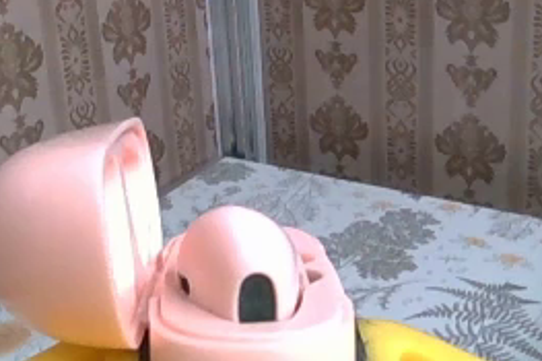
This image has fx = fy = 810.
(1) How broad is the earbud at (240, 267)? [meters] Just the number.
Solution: 0.013
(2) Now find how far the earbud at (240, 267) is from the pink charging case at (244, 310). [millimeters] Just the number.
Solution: 4
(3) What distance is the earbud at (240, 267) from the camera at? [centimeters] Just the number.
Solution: 7.4
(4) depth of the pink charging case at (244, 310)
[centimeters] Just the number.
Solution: 7.4
